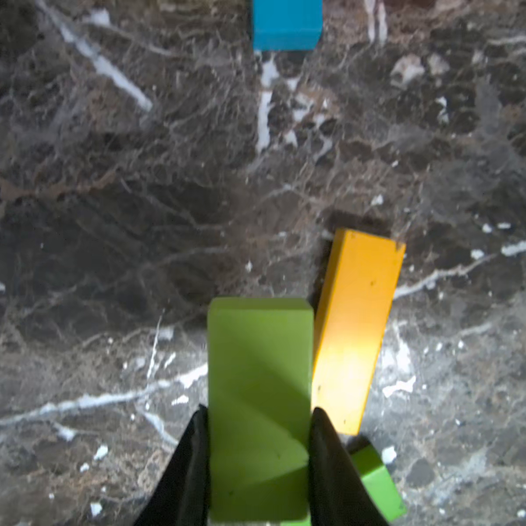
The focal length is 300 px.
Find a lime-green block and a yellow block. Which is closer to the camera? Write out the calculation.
Lime-green block: at (257, 331), depth ≈ 8.1 cm
Yellow block: at (366, 258), depth ≈ 13.5 cm
Compare the depths: 8.1 < 13.5
Closer to the camera: lime-green block
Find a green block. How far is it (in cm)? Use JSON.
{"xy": [378, 483], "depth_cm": 14.7}
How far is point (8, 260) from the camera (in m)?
0.142
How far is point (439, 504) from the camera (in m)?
0.167
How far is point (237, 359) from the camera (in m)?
0.082
